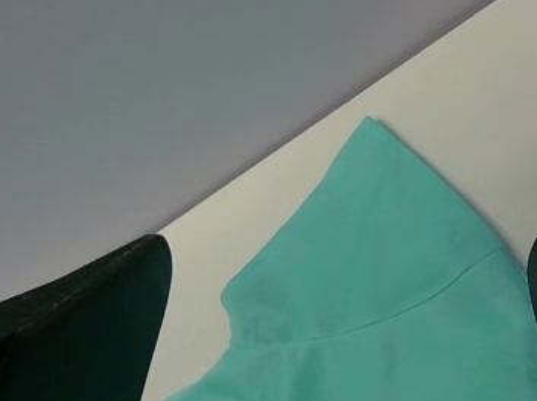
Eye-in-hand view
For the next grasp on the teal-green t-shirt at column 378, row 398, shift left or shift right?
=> Right.
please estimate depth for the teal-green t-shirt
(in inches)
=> 12.4 inches.
